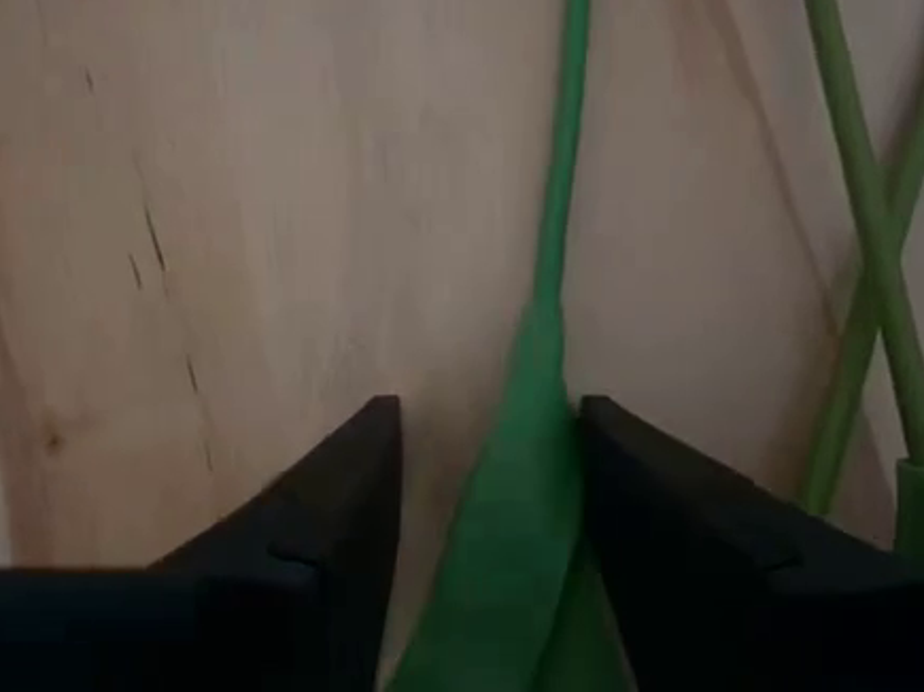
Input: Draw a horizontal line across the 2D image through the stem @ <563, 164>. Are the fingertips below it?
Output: yes
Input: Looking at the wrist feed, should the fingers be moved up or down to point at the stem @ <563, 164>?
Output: up
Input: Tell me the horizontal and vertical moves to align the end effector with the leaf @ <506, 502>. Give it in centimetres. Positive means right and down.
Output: (0.0, 0.3)
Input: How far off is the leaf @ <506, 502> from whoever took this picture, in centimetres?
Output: 9.8
